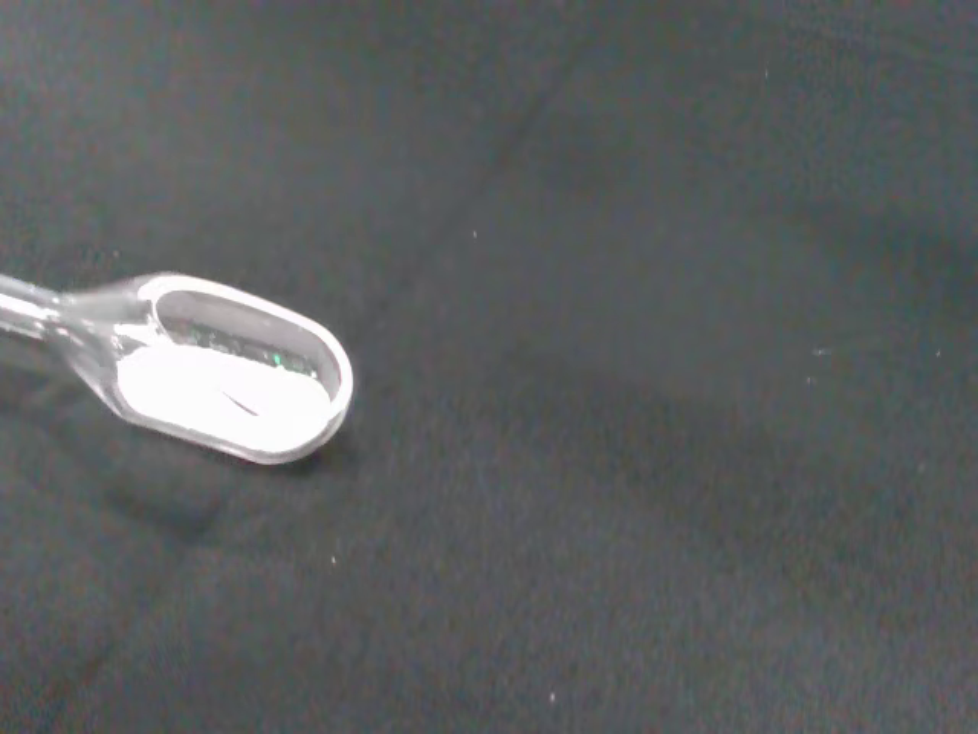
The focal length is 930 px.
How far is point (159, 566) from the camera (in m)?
0.19
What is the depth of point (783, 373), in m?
0.26
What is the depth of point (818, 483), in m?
0.23
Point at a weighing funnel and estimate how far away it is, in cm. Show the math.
Position in the image: (229, 383)
Opposite edges: (147, 429), (195, 277)
Size in the image = sqrt((195 - 147)^2 + (429 - 277)^2) = 159 px
Physical size: about 3.8 cm
Depth = focal length * physical size / size in the image = 930 * 3.8 / 159 = 22.2 cm
